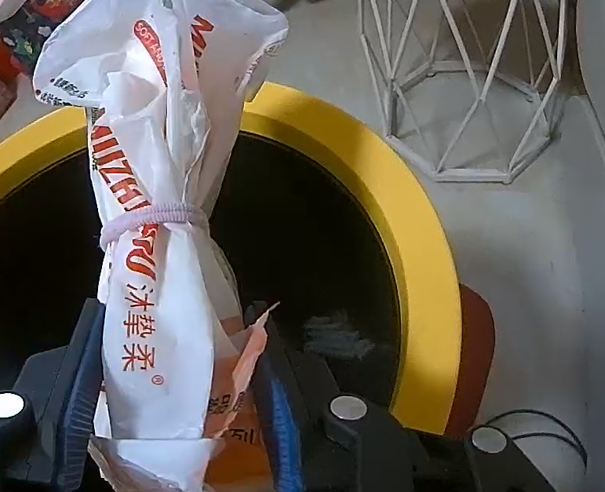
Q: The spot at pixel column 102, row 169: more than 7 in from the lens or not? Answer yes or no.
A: no
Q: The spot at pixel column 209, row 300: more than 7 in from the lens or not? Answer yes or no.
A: no
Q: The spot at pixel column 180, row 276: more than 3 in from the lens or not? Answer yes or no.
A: yes
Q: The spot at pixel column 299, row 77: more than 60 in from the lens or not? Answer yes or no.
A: no
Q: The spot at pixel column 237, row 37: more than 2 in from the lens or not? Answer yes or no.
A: yes
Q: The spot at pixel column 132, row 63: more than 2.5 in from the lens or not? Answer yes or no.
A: yes
